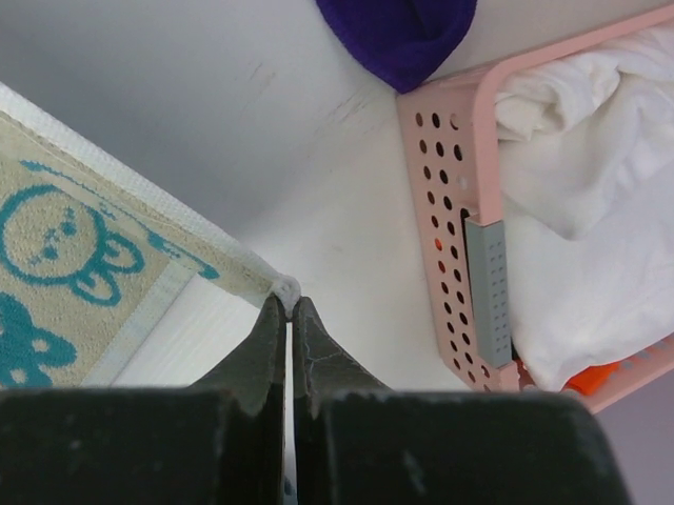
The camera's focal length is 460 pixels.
Measured from the camera, point (433, 93) is 22.3 cm away.
Measured from the camera, the closer of point (321, 53) and the towel at (10, 264) is the towel at (10, 264).
Along the camera's viewing axis, the white cloth at (609, 158) is 20.5 cm out.
Point (249, 103) is more remote from the camera than point (298, 325) by 11.3 cm.
A string stretched from the towel at (10, 264) to point (298, 325) would measure 16.8 cm.
Compared with point (87, 77), point (551, 290) is farther from the lens by 6.9 cm.
The depth of point (548, 185) is 21.3 cm.
